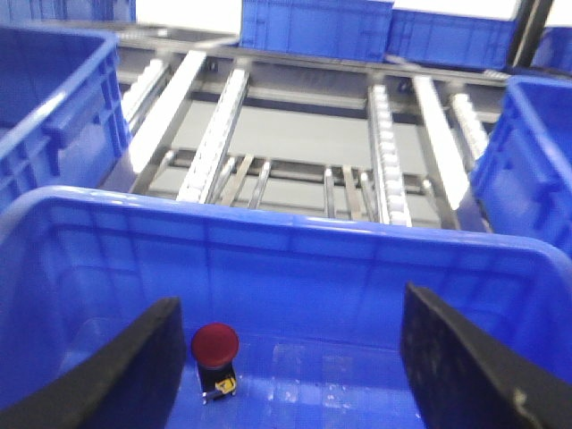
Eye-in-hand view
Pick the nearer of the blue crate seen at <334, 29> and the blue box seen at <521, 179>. the blue box
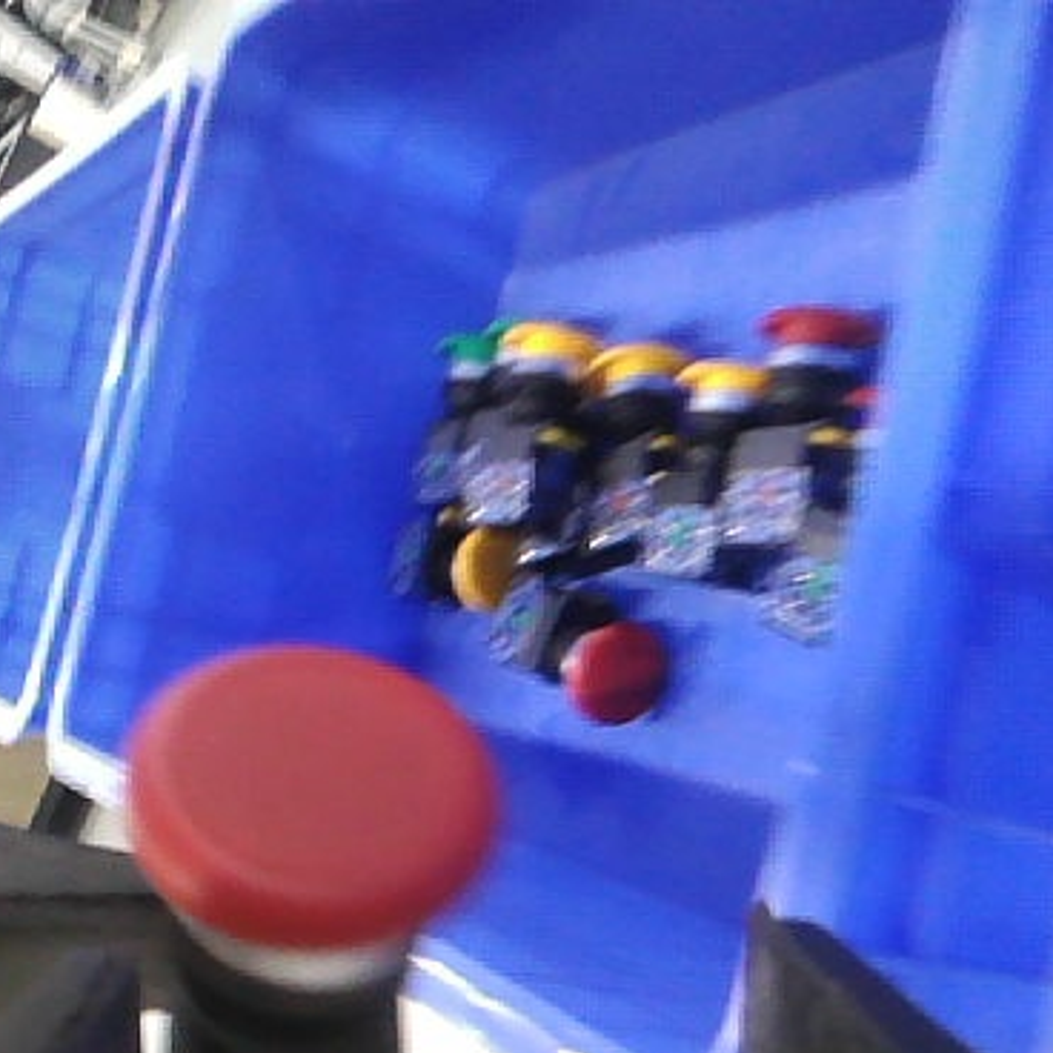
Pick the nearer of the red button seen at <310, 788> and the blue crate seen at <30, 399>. the red button
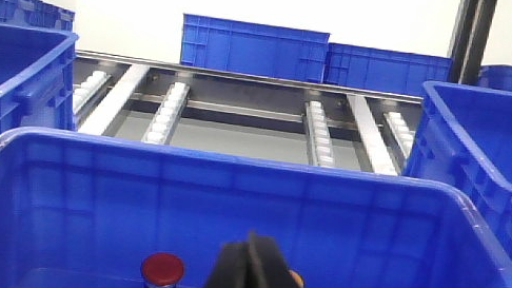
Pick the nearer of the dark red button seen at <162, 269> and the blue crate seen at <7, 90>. the dark red button
